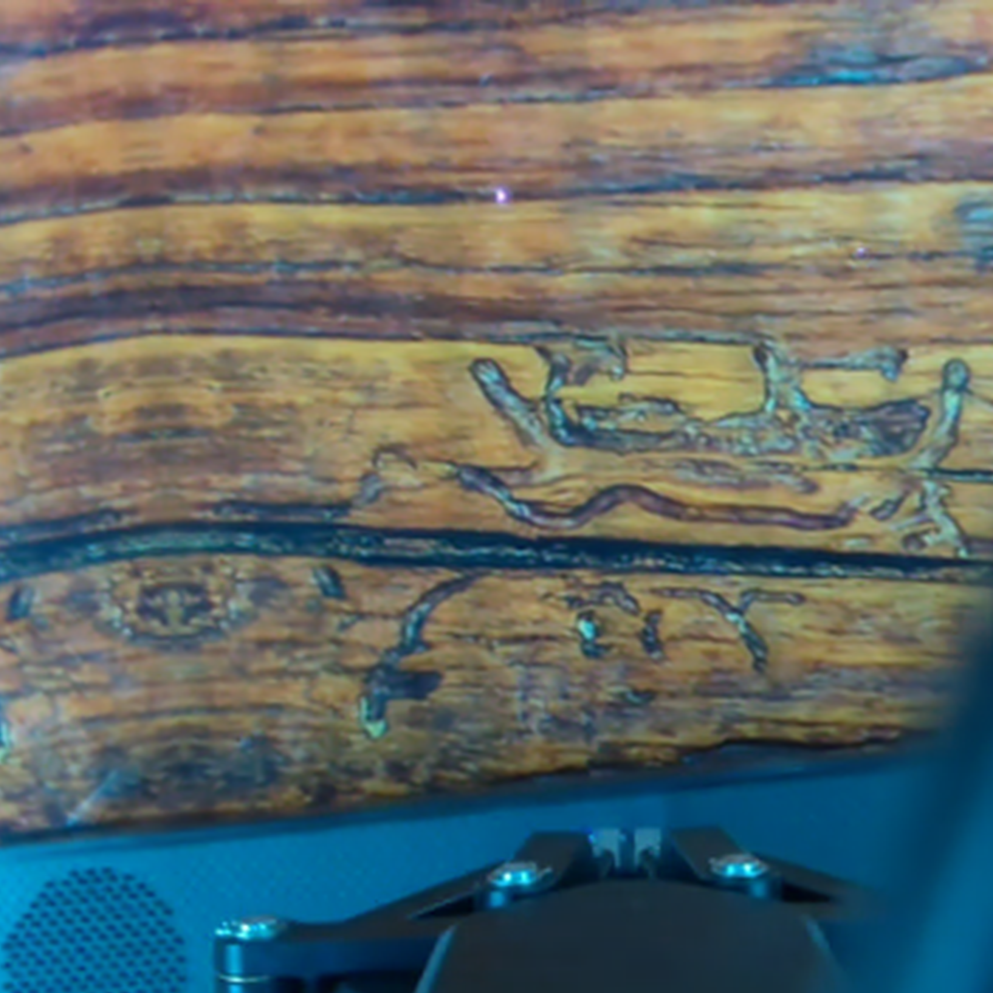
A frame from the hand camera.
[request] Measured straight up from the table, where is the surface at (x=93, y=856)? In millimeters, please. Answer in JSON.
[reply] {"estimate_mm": 57}
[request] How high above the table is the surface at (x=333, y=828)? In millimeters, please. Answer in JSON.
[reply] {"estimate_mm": 58}
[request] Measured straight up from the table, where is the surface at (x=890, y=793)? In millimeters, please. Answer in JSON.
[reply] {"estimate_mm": 55}
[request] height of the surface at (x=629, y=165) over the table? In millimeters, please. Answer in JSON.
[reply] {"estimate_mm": 0}
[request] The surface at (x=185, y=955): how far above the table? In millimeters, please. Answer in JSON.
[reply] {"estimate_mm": 59}
